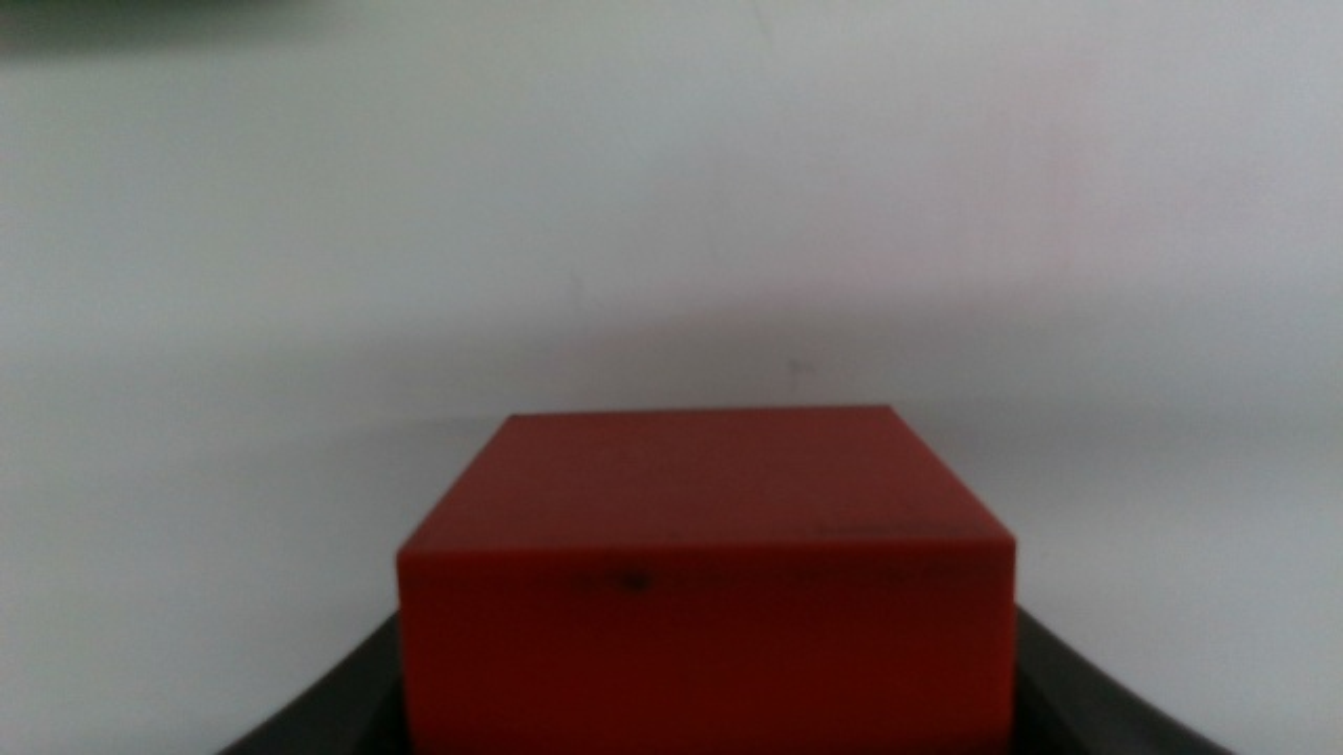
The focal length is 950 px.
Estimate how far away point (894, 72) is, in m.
0.114
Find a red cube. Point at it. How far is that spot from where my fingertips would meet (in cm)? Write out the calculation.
Where the fingertips would meet: pixel (716, 638), depth ≈ 11.9 cm
Red cube: pixel (706, 598), depth ≈ 7.7 cm
Ahead = object depth - fingertip depth = 7.7 - 11.9 = -4.2 cm
Right of the fingertips ≈ -0.3 cm
Down from the fingertips ≈ -1.4 cm
Distance = √(ahead² + right² + down²) = √((-4.2)² + (-0.3)² + (-1.4)²) = 4.4 cm
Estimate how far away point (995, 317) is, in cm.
12.0
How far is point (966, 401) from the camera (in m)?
0.122
